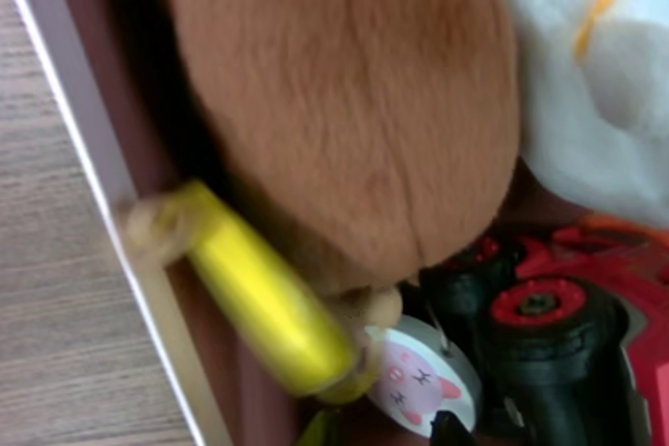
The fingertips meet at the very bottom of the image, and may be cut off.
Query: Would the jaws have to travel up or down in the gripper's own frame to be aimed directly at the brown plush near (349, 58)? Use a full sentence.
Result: For pointing at the brown plush near (349, 58), the required vertical shift in gripper coordinates is up.
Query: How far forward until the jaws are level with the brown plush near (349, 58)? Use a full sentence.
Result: Along where the gripper points, the separation between its tips and the brown plush near (349, 58) is 2.3 cm.
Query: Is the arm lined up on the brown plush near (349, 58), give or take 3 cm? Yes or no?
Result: no
